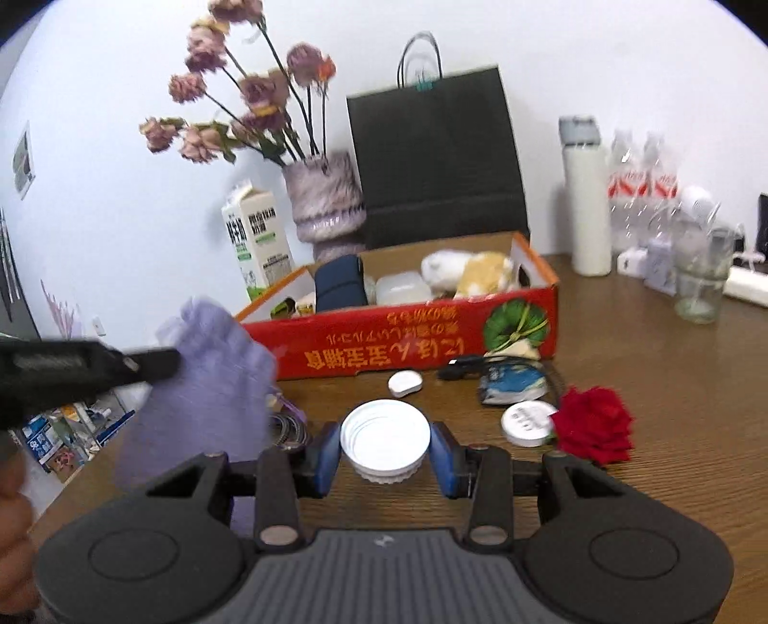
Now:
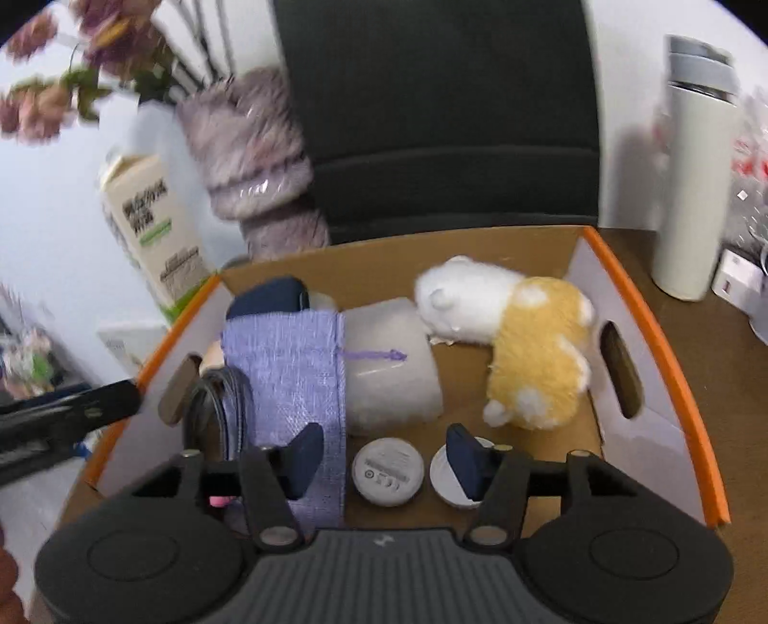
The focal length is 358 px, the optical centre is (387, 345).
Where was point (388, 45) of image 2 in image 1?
[409, 144]
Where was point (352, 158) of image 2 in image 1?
[388, 207]
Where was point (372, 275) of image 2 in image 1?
[397, 268]
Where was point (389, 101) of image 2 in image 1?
[409, 175]
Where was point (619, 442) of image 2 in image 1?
hidden
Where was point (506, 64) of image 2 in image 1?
[468, 151]
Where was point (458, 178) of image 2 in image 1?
[446, 218]
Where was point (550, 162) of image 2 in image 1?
[496, 204]
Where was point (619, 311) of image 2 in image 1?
[530, 267]
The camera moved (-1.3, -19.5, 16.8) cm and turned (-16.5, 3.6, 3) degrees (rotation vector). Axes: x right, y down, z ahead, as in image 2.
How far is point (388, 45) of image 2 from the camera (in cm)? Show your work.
In image 1: (409, 144)
Lens distortion: too large to triangulate
Estimated depth ≈ 20.4 cm
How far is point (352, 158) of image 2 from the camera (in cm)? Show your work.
In image 1: (388, 207)
Lens distortion: too large to triangulate
Estimated depth ≈ 27.8 cm
